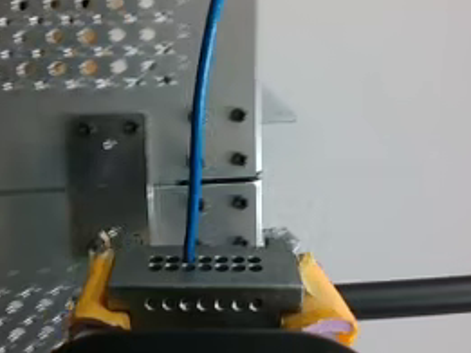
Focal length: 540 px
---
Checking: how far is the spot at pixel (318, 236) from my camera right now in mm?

427 millimetres.

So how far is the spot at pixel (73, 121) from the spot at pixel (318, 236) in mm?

204 millimetres.

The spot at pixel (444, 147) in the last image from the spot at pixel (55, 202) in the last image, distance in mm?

291 millimetres.

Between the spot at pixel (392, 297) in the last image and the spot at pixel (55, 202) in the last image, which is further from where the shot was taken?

The spot at pixel (392, 297) in the last image.

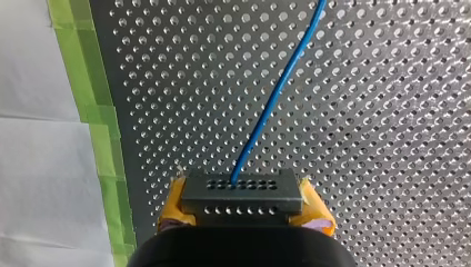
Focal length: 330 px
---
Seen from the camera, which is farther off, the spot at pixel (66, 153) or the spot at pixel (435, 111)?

The spot at pixel (66, 153).

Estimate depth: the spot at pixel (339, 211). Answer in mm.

464 millimetres.

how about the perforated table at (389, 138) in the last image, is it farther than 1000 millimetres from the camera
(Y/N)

N.

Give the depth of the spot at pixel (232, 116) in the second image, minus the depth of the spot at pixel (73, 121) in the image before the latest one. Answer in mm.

60 millimetres.

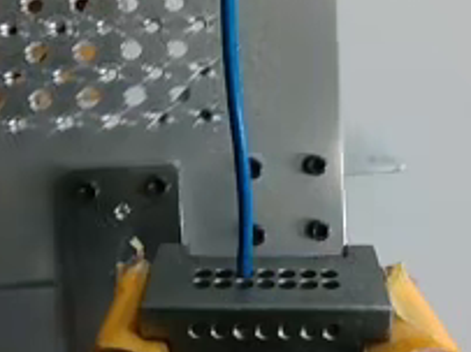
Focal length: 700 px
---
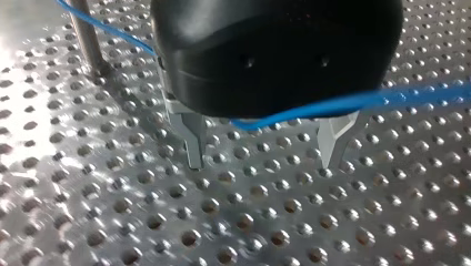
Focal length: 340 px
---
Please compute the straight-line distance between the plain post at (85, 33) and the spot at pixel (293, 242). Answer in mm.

177 millimetres.

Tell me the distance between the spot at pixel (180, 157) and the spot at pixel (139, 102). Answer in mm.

53 millimetres.

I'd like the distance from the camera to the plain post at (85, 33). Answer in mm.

213 millimetres.

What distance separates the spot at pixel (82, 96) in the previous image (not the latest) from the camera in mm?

307 millimetres.

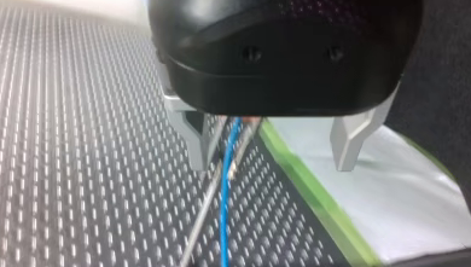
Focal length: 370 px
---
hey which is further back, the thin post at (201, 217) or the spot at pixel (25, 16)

The spot at pixel (25, 16).

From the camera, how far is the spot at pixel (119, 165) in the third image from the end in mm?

310 millimetres.

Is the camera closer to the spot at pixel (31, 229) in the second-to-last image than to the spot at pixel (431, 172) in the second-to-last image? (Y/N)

Y.

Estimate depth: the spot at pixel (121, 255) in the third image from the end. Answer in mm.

311 millimetres.

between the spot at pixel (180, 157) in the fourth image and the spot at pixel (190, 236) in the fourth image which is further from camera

The spot at pixel (180, 157) in the fourth image.

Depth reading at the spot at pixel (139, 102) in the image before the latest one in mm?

222 millimetres.

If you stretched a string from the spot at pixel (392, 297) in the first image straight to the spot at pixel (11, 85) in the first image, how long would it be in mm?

324 millimetres.

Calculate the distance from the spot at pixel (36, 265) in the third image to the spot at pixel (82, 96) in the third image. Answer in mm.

77 millimetres.

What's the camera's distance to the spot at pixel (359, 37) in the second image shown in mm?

360 millimetres.

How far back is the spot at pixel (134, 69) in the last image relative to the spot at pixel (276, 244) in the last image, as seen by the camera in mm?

245 millimetres.

